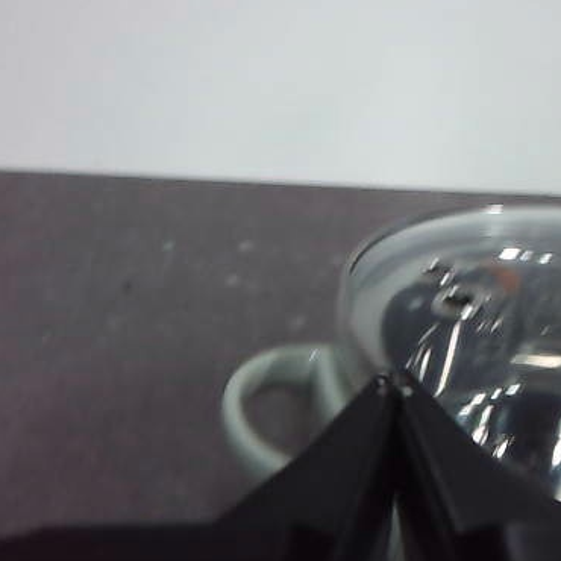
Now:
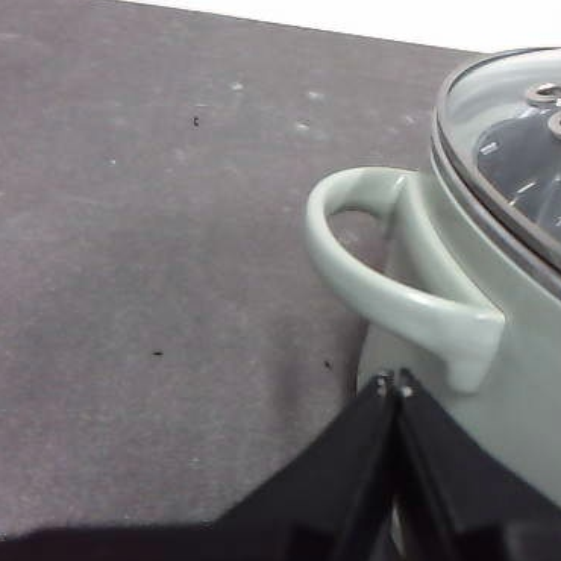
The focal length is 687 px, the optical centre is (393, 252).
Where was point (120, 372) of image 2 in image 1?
out of view
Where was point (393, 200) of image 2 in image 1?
[308, 374]
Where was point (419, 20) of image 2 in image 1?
[340, 165]
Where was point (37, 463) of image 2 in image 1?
out of view
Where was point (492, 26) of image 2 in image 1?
[408, 165]
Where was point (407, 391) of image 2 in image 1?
on the gripper
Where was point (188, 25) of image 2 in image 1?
[118, 189]
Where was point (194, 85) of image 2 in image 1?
[126, 250]
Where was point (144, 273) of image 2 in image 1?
[79, 452]
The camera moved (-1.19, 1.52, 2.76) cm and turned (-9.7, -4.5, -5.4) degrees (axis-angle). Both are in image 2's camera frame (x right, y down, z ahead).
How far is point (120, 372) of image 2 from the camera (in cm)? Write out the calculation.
In image 1: out of view, so can't triangulate
Estimated depth ~ 28.2 cm
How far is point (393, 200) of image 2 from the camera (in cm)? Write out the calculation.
In image 1: (308, 374)
Lens distortion: small
Without the rotation = (308, 374) rotated by (9.7, 4.5, 5.4) degrees = (358, 250)
Parallax in y = 250 - 200 = 50 px
Pixels from centre = 250 - 252 = -2 px
Depth = (focal length * move down - pixels from centre * move ahead) / parallax = (687 * 1.52 - (-2) * 2.76) / 50 = (1044.24 - (-5.52)) / 50 = 1049.76 / 50 = 21.0 cm
